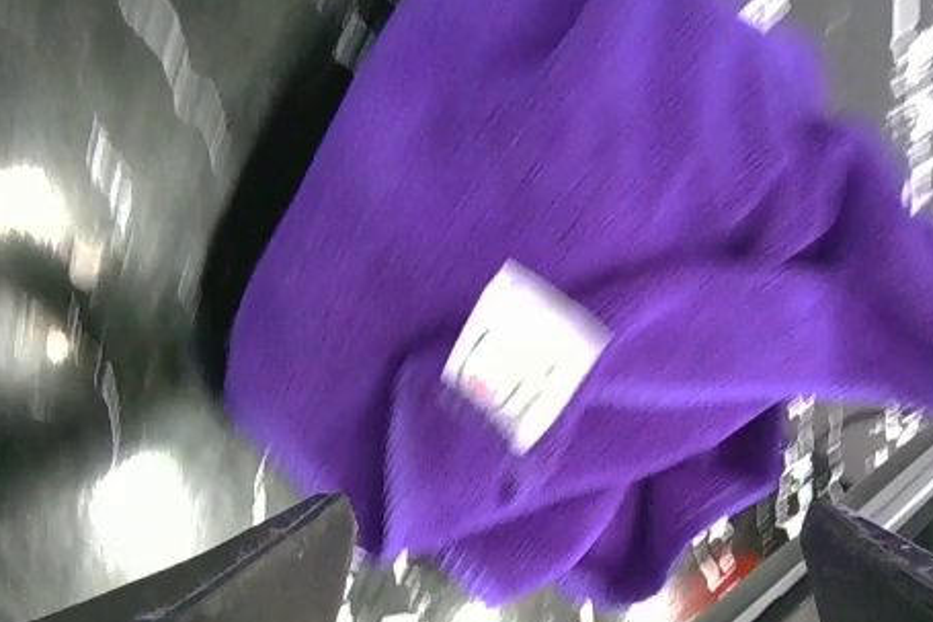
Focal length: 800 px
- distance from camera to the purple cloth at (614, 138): 186 millimetres
